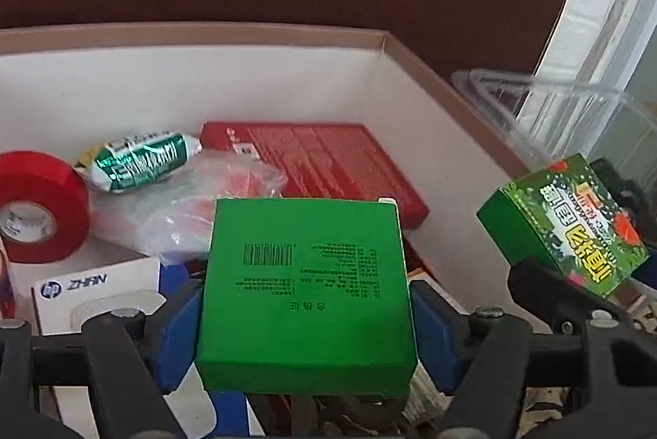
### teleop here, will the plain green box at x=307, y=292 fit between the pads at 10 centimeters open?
yes

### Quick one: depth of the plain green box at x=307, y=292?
0.137 meters.

